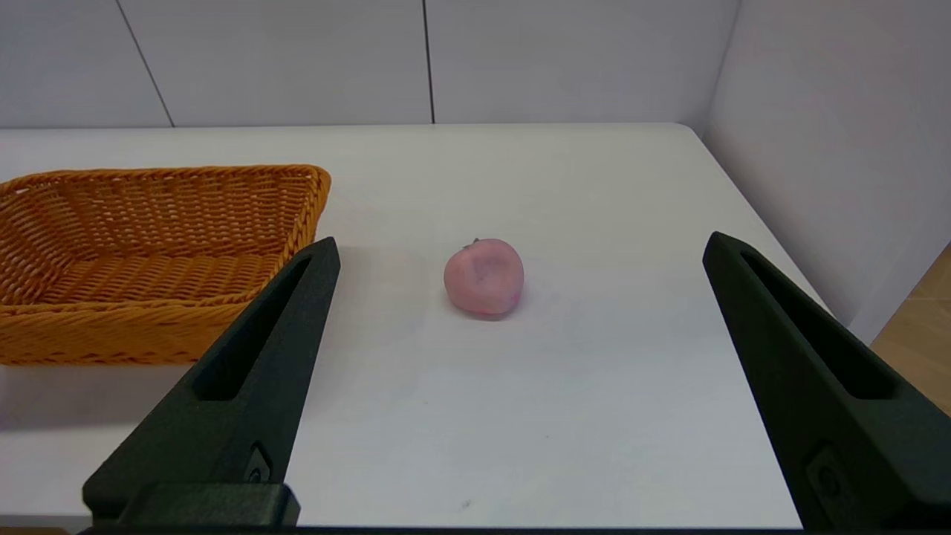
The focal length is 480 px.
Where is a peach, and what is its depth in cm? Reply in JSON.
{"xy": [484, 276], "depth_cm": 35.3}
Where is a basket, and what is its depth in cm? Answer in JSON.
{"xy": [143, 250], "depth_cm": 44.3}
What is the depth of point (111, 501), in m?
0.061
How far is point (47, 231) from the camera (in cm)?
42.3
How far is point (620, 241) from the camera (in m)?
0.453
